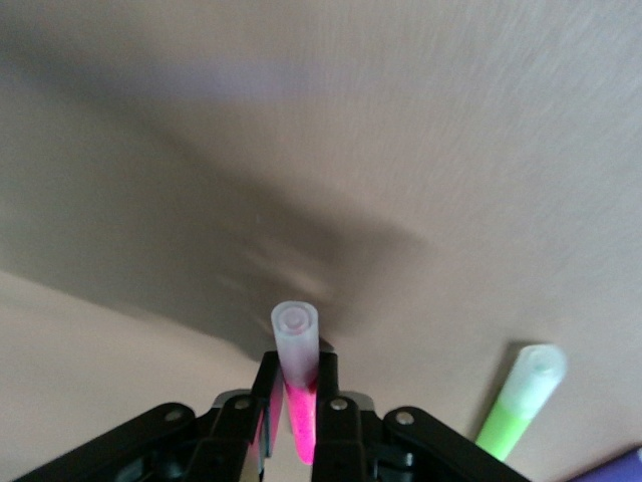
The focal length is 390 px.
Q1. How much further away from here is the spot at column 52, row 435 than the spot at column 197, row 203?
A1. 13.8 centimetres

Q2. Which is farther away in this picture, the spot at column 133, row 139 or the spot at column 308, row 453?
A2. the spot at column 308, row 453

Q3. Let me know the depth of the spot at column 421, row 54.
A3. 7.6 centimetres

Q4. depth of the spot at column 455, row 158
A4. 9.2 centimetres

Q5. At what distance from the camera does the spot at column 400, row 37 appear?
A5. 7.4 centimetres

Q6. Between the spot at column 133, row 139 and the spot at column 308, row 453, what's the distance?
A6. 16.0 centimetres

